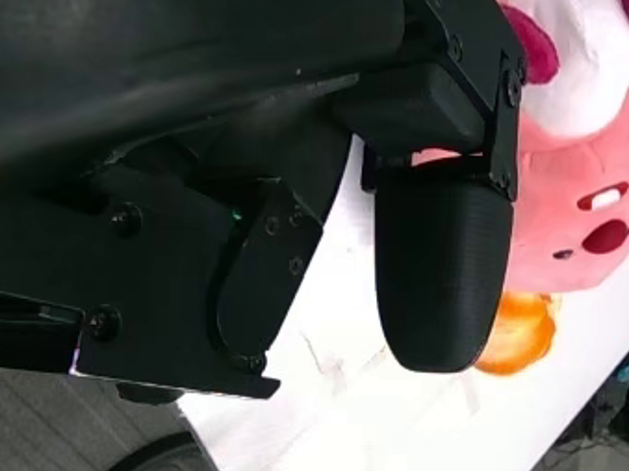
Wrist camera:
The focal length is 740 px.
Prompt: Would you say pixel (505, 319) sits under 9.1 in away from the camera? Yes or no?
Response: No

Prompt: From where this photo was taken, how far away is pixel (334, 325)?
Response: 16.1 in

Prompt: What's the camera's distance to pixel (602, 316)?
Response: 26.6 in

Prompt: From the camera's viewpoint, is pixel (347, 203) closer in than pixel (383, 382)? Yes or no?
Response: Yes

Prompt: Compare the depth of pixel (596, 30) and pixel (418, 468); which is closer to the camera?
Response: Pixel (596, 30)

